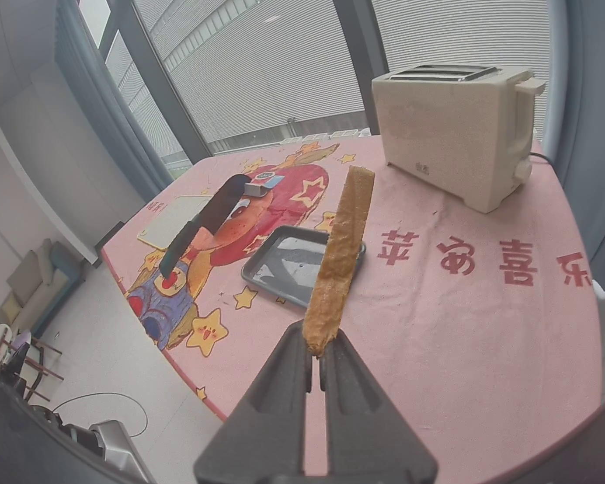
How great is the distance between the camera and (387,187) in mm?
354

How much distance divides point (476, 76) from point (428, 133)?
0.098 meters

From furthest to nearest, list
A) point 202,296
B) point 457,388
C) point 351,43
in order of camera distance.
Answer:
point 351,43 > point 202,296 > point 457,388

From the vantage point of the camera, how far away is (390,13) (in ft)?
1.539

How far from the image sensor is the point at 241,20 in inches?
28.11

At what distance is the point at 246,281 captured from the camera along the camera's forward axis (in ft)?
1.027

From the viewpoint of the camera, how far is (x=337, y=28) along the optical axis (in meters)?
0.589

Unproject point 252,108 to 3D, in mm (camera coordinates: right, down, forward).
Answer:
(-283, -721, 1101)

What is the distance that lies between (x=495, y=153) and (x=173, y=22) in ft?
5.525

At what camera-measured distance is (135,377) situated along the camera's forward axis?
122.4 centimetres

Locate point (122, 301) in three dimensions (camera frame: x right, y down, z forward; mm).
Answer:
(-1766, 633, 1904)

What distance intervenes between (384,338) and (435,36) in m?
0.839

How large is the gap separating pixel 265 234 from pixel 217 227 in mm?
135

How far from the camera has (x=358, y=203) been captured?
0.305 feet

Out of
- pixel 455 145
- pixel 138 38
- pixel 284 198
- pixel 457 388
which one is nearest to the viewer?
pixel 457 388

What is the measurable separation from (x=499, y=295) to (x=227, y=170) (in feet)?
2.543

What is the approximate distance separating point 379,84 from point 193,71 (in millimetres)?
1407

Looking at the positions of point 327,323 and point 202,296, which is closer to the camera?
point 327,323

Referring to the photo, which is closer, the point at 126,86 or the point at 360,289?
the point at 360,289

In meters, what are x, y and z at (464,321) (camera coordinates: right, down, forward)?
(0.147, 0.078, 0.178)

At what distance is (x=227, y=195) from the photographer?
47.2cm

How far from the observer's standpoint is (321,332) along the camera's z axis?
0.078 meters

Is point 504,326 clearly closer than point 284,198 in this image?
Yes
